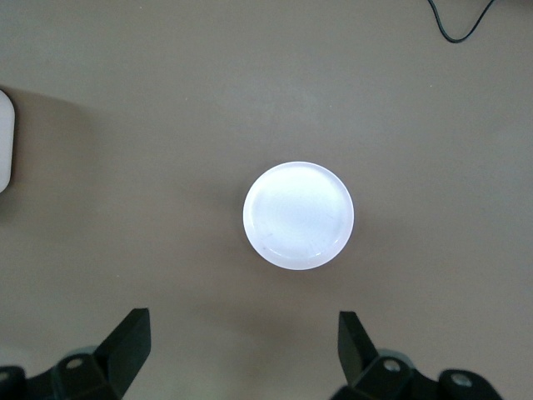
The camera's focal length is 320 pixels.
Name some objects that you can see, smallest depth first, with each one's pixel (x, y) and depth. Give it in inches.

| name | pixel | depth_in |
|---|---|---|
| white plastic object | [7, 110] | 21.3 |
| white plastic object | [297, 215] | 21.9 |

